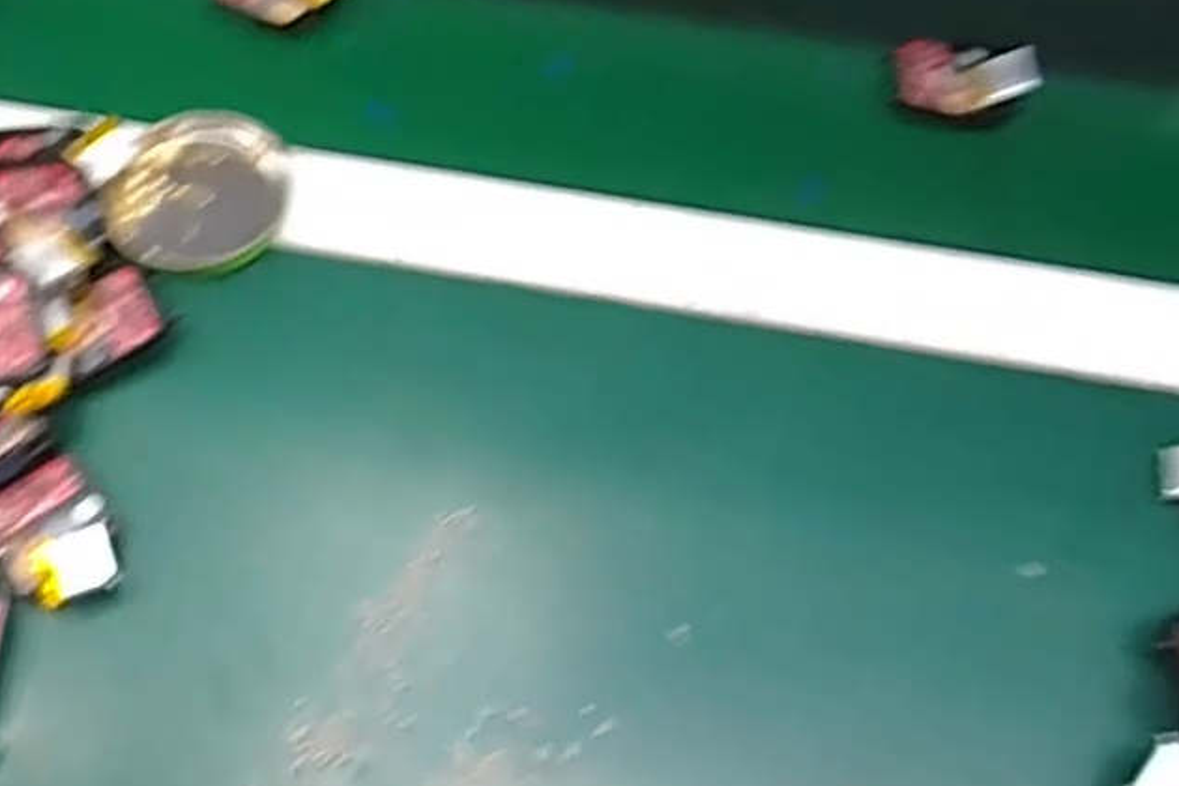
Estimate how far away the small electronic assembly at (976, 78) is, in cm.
44.7
